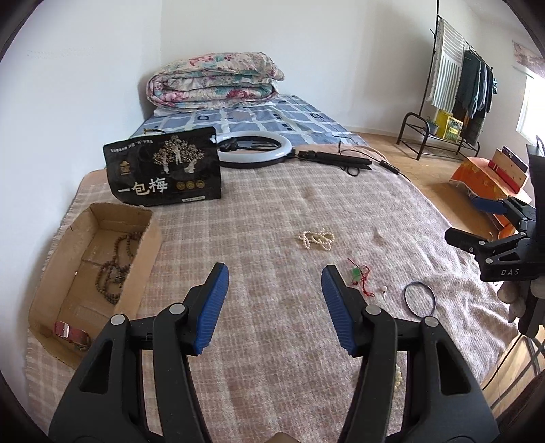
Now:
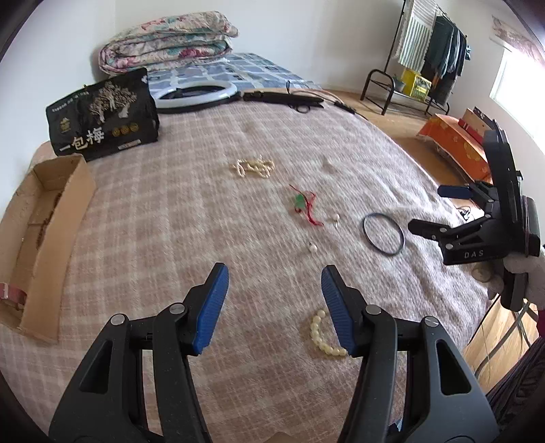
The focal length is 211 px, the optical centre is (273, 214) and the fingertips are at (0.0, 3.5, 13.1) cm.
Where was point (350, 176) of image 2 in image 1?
[396, 247]
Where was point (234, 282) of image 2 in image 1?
[305, 344]
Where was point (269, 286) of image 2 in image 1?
[331, 347]
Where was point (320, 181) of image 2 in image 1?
[372, 253]
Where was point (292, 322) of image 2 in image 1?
[346, 373]
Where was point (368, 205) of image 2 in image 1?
[409, 275]
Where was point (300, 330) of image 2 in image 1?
[352, 379]
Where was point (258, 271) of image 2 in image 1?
[323, 335]
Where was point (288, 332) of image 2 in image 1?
[343, 381]
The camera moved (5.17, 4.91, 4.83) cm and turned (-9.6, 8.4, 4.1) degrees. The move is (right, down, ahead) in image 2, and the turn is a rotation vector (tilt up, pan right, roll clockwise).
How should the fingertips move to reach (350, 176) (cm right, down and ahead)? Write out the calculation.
Same point in image 1: (396, 247)
Lens distortion: too large to triangulate
Depth ≈ 32.5 cm
Right of the camera ≈ 12.6 cm
Down from the camera ≈ -6.3 cm
From the fingertips = (right, down, depth) - fingertips = (12.6, -6.3, 32.5) - (0.0, 3.5, 13.1) = (12.6, -9.8, 19.4) cm
Between the fingers? no
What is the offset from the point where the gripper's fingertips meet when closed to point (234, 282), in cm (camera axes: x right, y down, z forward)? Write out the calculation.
Same point in image 1: (305, 344)
Lens distortion: too large to triangulate
Depth ≈ 19.7 cm
Right of the camera ≈ -3.8 cm
Down from the camera ≈ 6.6 cm
From the fingertips = (right, down, depth) - fingertips = (-3.8, 6.6, 19.7) - (0.0, 3.5, 13.1) = (-3.8, 3.1, 6.6) cm
Between the fingers? no
